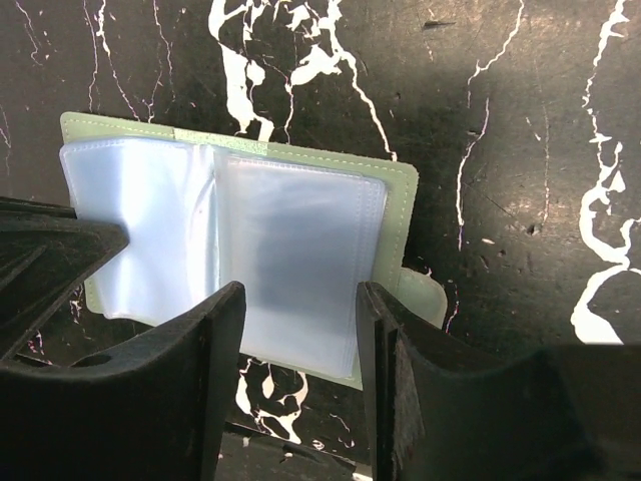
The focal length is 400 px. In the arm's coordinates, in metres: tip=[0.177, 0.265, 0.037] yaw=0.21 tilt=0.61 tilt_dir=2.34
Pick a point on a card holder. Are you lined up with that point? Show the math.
Card holder: at (300, 230)
Spot straight below the gripper: (313, 272)
Offset right in the image ≈ -0.004 m
Offset up in the image ≈ 0.017 m
Image right, in the arm's axes = (cos(yaw), sin(yaw)) = (cos(0.21), sin(0.21)) = (0.978, 0.208)
Image up, in the arm's axes = (-sin(yaw), cos(yaw)) = (-0.208, 0.978)
Move = offset right × image right + offset up × image up = -0.004 × (0.978, 0.208) + 0.017 × (-0.208, 0.978) = (-0.007, 0.016) m
Goal = tip + move = (0.177, 0.265) + (-0.007, 0.016) = (0.170, 0.281) m
Distance to move = √((-0.007)² + 0.016²) = 0.017 m
Lined up (within 0.02 m)? 0.017 < 0.02, so yes
